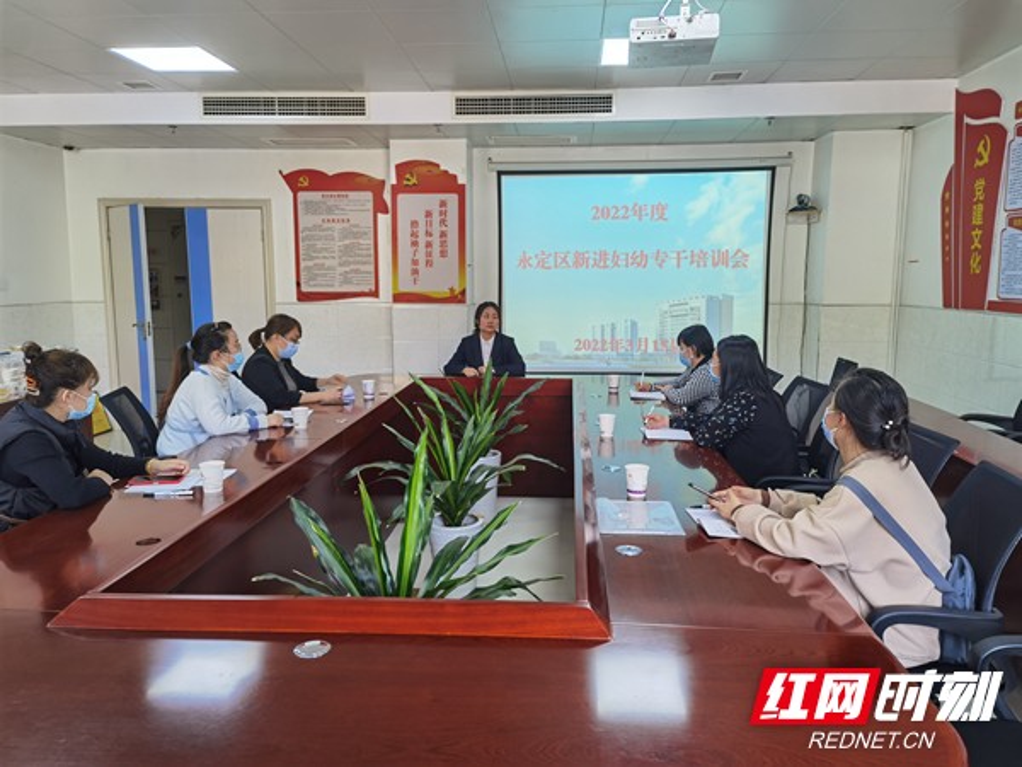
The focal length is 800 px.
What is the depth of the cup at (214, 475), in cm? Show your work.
Opposite edges: (212, 459), (212, 494)
True span across the line of sight ≈ 10.8 cm
Apparent span = 494 - 459 = 35 px
Depth = focal length * true span / apparent span = 800 * 10.8 / 35 = 246.9 cm
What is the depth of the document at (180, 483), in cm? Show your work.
Opposite edges: (125, 493), (237, 471)
True span across the line of sight ≈ 36.6 cm
Apparent span = sqrt((237 - 125)^2 + (493 - 471)^2) = 114 px
Depth = focal length * true span / apparent span = 800 * 36.6 / 114 = 256.8 cm
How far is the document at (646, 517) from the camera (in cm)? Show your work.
Opposite edges: (597, 516), (678, 517)
True span across the line of sight ≈ 22.1 cm
Apparent span = sqrt((678 - 597)^2 + (517 - 516)^2) = 81 px
Depth = focal length * true span / apparent span = 800 * 22.1 / 81 = 218.3 cm
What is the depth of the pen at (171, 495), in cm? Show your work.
Opposite edges: (143, 496), (194, 494)
True span across the line of sight ≈ 15.2 cm
Apparent span = sqrt((194 - 143)^2 + (496 - 494)^2) = 51 px
Depth = focal length * true span / apparent span = 800 * 15.2 / 51 = 238.4 cm
